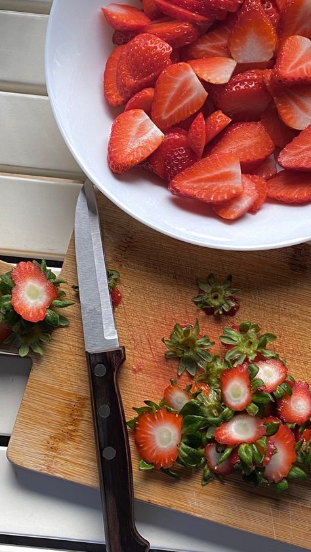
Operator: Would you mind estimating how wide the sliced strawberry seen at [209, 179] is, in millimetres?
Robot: Roughly 25 millimetres.
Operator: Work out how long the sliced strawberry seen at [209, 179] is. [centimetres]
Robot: I'd guess 3.9 centimetres.
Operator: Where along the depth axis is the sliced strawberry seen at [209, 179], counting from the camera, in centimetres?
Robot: Roughly 48.8 centimetres.
